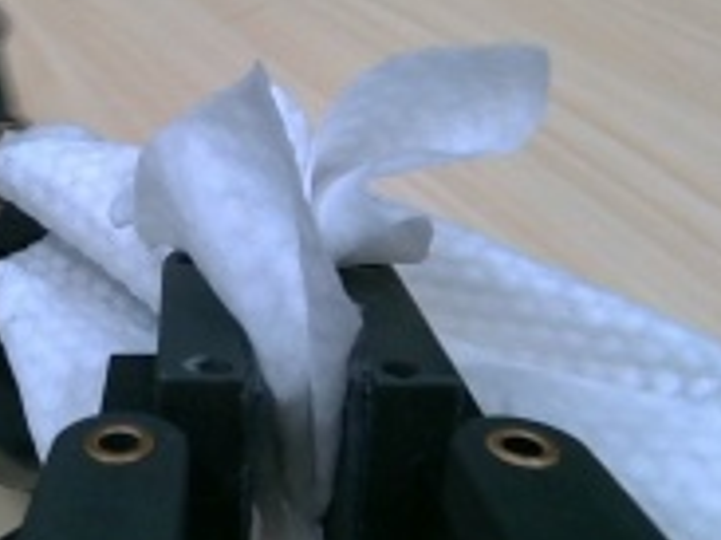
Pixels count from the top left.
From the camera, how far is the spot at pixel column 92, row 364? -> Depth: 9.4 cm.
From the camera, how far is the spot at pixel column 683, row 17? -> Depth: 31.1 cm.
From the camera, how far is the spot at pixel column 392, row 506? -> Depth: 7.6 cm.
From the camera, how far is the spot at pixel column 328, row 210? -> Depth: 9.6 cm.
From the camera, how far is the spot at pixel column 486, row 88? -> Depth: 10.8 cm.
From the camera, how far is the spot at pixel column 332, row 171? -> Depth: 9.9 cm.
